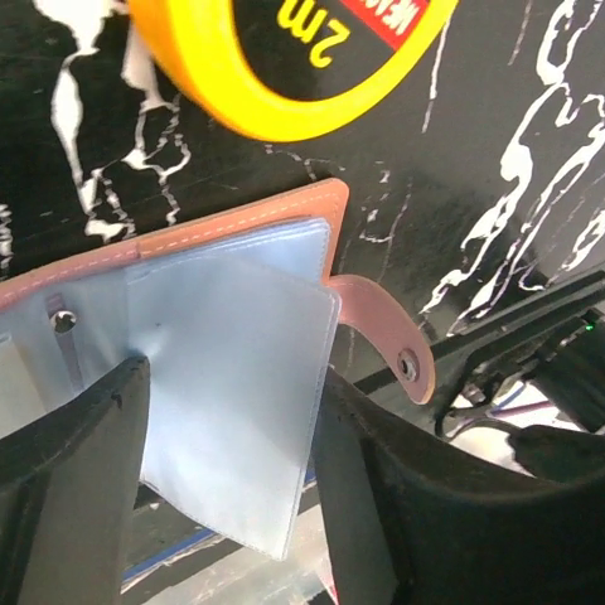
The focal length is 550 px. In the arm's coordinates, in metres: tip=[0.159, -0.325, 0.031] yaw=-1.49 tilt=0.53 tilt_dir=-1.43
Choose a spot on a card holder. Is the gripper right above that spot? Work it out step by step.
Card holder: at (86, 267)
Going straight down, the gripper lands at: (223, 372)
Error right in the picture ≈ -0.026 m
Error up in the picture ≈ 0.040 m
Picture right, in the arm's axes = (cos(yaw), sin(yaw)) = (cos(-1.49), sin(-1.49)) = (0.081, -0.997)
Picture up, in the arm's axes = (-sin(yaw), cos(yaw)) = (0.997, 0.081)
Move = error right * picture right + error up * picture up = -0.026 * (0.081, -0.997) + 0.040 * (0.997, 0.081) = (0.038, 0.029) m
Goal = tip + move = (0.159, -0.325) + (0.038, 0.029) = (0.197, -0.296) m
Length of the move = sqrt(0.038^2 + 0.029^2) = 0.048 m
Lined up (within 0.02 m)? 0.048 >= 0.02, so no
